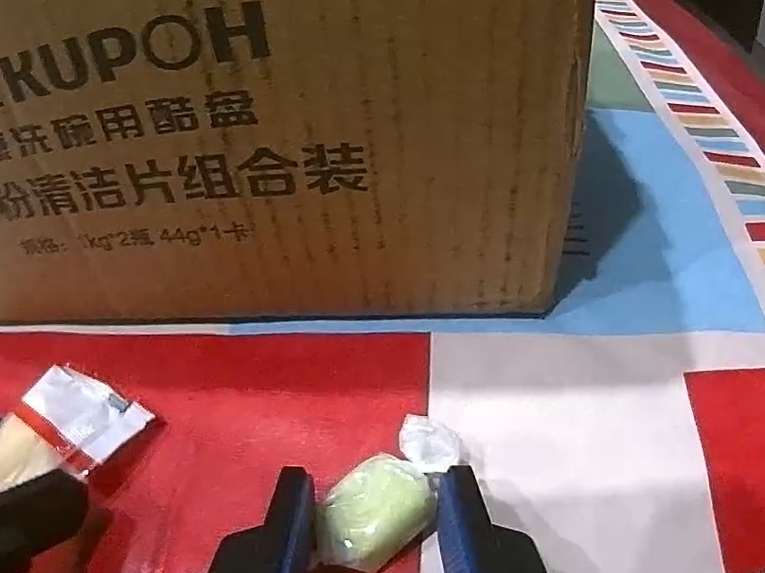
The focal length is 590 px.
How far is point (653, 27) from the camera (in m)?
0.315
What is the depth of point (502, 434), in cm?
14.1
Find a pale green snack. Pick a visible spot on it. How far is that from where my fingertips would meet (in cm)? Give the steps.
Where the fingertips would meet: at (380, 486), depth ~ 12.9 cm
Pale green snack: at (379, 504), depth ~ 11.8 cm
Forward = object depth - fingertip depth = 11.8 - 12.9 = -1.1 cm
Right of the fingertips ~ 0.0 cm
Down from the fingertips ~ 0.1 cm
Distance = sqrt(forward**2 + right**2 + down**2) = sqrt((-1.1)**2 + 0.0**2 + 0.1**2) = 1.1 cm
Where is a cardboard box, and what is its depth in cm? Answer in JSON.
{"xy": [232, 22], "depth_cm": 9.8}
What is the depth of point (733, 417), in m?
0.135
